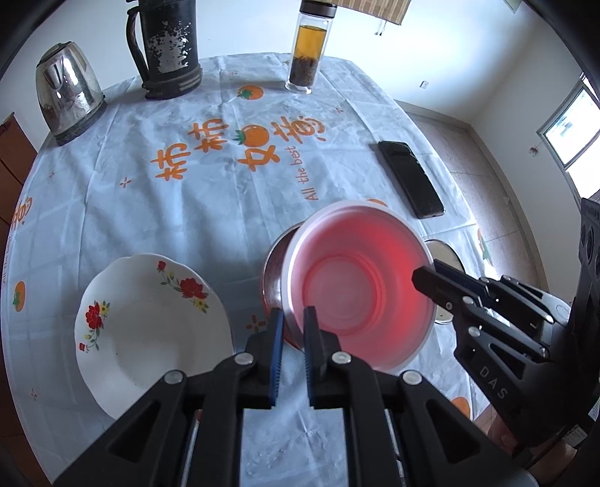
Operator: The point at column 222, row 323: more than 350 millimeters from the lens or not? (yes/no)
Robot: no
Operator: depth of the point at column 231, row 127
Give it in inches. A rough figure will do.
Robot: Depth: 13 inches.
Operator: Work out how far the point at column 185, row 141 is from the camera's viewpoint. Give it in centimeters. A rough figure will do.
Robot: The depth is 30 centimeters.
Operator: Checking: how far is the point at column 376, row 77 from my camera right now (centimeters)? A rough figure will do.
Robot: Maybe 154 centimeters.
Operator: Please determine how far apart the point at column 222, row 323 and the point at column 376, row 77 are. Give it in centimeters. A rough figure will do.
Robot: Roughly 233 centimeters in a straight line.
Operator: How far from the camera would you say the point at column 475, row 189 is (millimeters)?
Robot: 1720 millimeters or so.
